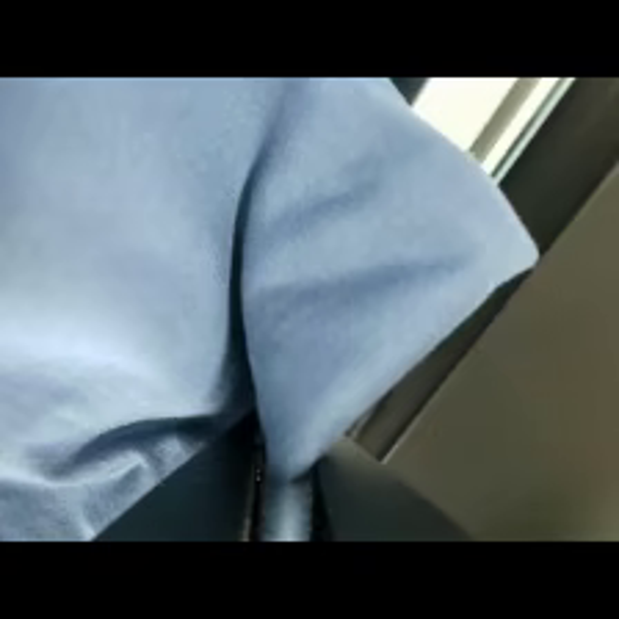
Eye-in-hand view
### Let me know the depth of point 531,205.
A. 26.6cm
B. 41.3cm
A

### How far back from the lens is point 595,261?
A. 43.4cm
B. 29.6cm
B

### Distance between point 227,504 and point 465,109 please
A. 2.3cm
B. 4.6cm
C. 9.1cm
D. 18.1cm
D

### what is distance of point 595,216 to the camera
A. 15.9cm
B. 28.1cm
C. 49.7cm
B

### How much further from the lens than point 227,504 is point 554,305?
A. 11.2cm
B. 19.0cm
B

### Farther one, point 465,109 or point 233,449?
A. point 233,449
B. point 465,109
B

